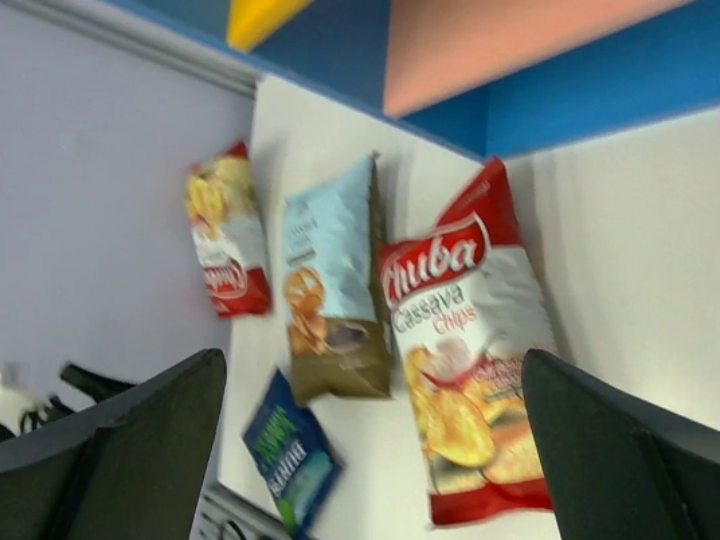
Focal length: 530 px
Prompt: How far is the point at (79, 537) located from the point at (493, 233) in mm? Return JSON.
Response: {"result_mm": 383}

Prompt: Quick one: the point at (457, 34) nearer the lens than the point at (70, 310)? Return JSON.
Response: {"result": true}

Prompt: Give me the depth of the point at (305, 435). In mm, please. Return JSON.
Response: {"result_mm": 656}

Prompt: What distance is the point at (79, 537) from the camera at in mm? Return JSON.
Response: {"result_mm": 77}

Prompt: Any idea how far the point at (171, 242) is from the point at (70, 310) in mm? Return JSON.
Response: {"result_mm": 189}

Prompt: Tell me the distance from the viewpoint to the point at (493, 233). In mm, please. Return JSON.
Response: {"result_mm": 423}

Prompt: How far does the camera sit from the point at (129, 301) in mm? Return JSON.
Response: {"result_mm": 849}

Prompt: is the point at (171, 242) closer than 400 mm to the camera
Return JSON.
Response: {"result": false}

